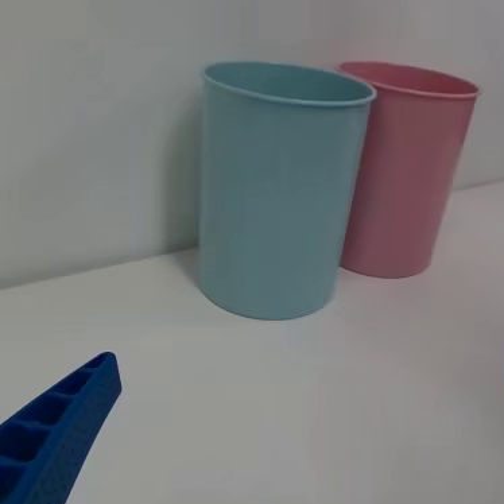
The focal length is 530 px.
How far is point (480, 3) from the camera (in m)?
0.749
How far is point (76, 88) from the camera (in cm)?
47.8
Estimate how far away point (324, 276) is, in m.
0.521
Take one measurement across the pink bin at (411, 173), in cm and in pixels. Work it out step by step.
Physical span ≈ 25.9 cm
Edges: (408, 65), (408, 276)
Apparent span = 276 - 65 = 211 px
